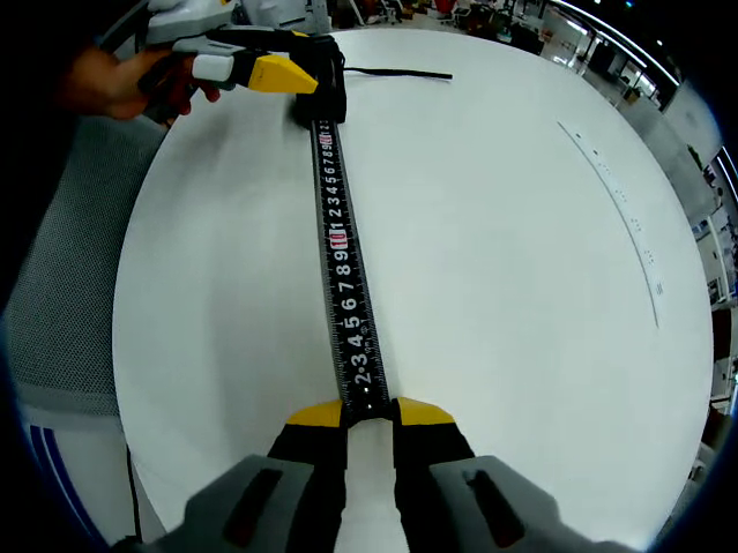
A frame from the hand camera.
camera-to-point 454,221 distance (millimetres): 156
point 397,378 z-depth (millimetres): 125
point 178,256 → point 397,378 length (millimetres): 191
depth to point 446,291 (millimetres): 140
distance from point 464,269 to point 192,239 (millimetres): 208
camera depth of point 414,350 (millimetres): 130
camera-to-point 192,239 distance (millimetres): 161
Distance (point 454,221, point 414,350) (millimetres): 89
